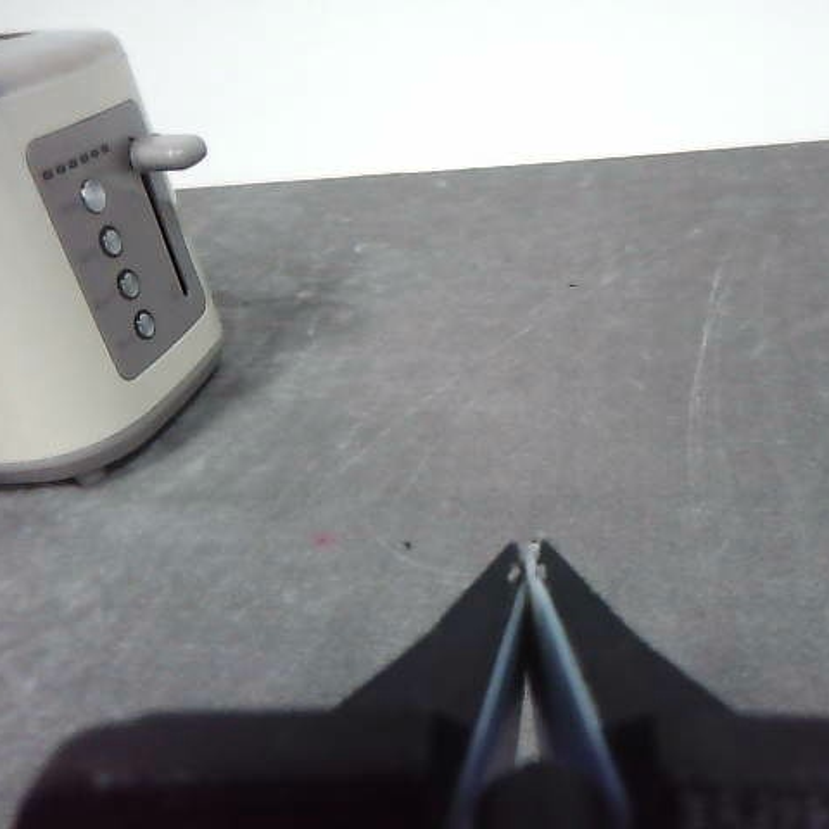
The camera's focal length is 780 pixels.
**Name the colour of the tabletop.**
Grey

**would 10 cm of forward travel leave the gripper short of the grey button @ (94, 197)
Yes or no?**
Yes.

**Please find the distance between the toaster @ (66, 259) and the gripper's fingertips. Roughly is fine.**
About 30 cm.

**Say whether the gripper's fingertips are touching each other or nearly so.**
Yes, they are.

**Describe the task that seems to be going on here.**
The gripper seems to be getting ready to operate the toaster, perhaps by pushing its lever or a button.

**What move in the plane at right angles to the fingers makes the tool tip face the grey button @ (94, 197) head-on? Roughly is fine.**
19 cm to the left and 4 cm up.

